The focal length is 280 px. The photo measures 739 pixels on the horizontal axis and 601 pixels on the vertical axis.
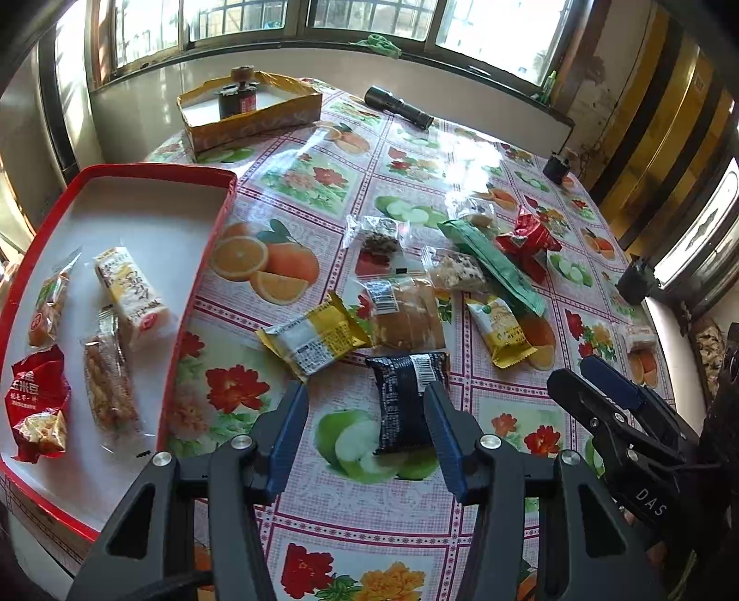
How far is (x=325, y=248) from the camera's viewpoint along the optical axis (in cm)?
24.7

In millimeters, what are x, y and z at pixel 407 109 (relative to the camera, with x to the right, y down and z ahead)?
(84, -413, 469)

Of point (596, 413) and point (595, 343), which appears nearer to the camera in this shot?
point (596, 413)

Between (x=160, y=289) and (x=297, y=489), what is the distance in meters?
0.164

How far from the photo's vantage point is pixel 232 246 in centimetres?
20.9

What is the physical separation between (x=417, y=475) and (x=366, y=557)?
0.216 ft

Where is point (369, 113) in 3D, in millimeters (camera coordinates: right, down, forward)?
(6, -361, 426)

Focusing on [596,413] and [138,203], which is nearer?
[596,413]

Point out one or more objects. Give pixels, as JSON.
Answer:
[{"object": "tray", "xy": [199, 257]}]

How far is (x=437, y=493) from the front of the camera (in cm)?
15.9

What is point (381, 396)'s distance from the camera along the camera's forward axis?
177mm

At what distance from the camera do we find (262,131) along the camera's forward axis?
0.294 meters

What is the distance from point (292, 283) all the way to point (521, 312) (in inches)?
8.64

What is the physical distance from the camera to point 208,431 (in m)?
0.149

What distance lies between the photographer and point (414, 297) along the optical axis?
0.212m

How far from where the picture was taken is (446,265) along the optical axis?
24.0 cm

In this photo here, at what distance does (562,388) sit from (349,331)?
0.141 meters

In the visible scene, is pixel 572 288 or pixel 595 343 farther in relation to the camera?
pixel 572 288
